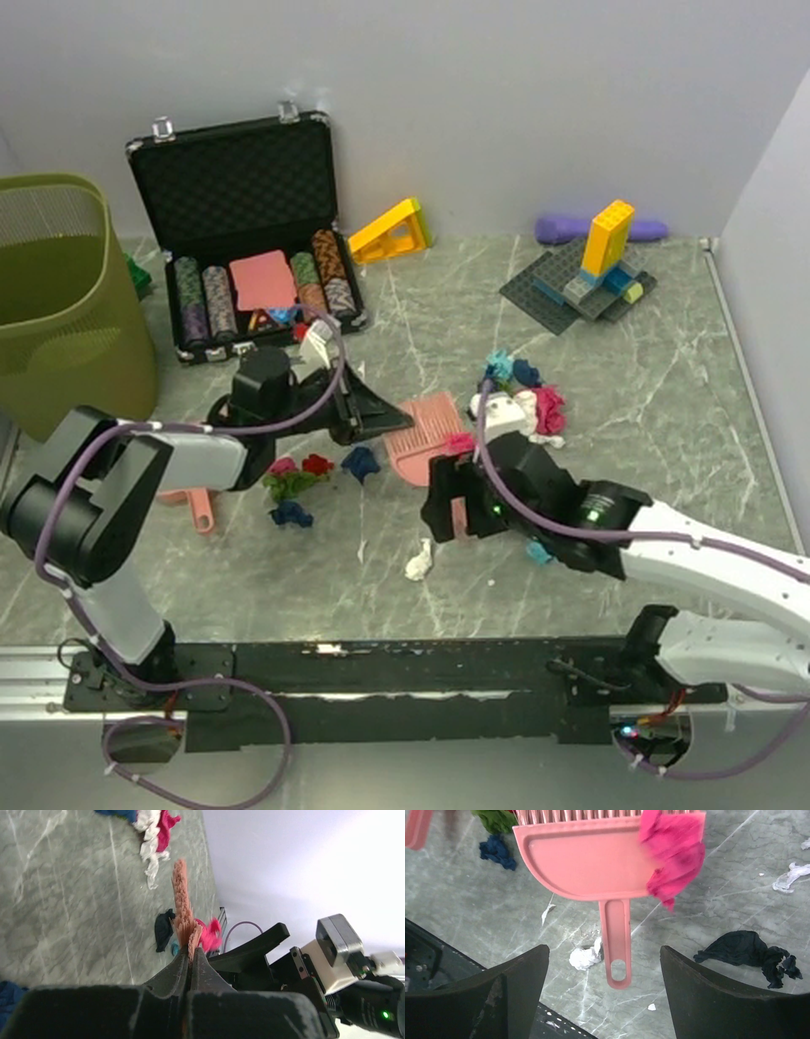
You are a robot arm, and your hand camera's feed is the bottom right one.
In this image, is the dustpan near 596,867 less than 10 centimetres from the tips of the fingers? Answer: yes
